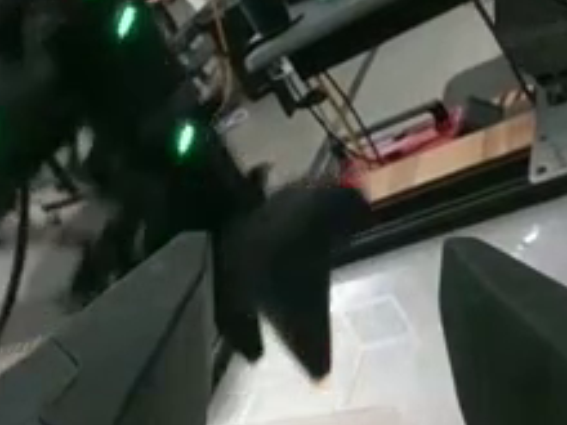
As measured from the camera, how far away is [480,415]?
0.311 ft

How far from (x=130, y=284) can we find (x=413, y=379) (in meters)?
0.531

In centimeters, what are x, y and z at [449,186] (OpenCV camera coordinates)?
(15.1, -2.5, 77.2)

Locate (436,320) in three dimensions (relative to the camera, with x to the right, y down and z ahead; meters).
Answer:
(0.114, 0.079, 0.641)

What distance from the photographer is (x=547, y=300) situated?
0.285 ft

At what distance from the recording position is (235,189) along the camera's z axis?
0.386m

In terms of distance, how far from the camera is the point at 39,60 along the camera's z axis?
1.098 ft

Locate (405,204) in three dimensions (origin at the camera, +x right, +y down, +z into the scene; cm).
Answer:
(11.4, -0.9, 79.5)

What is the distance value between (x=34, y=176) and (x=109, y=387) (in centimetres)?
28.8

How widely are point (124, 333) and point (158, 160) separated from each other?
29.4cm

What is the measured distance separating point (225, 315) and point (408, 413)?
0.912 ft

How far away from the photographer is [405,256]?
0.740 metres

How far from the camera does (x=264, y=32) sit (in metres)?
1.050

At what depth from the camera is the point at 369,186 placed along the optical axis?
2.831ft

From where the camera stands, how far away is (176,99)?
372 millimetres

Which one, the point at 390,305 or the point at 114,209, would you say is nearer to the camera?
the point at 114,209

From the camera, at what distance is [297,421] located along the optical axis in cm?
57.3

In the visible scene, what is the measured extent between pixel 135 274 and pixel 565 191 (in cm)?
64.0

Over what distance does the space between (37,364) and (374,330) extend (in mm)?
612
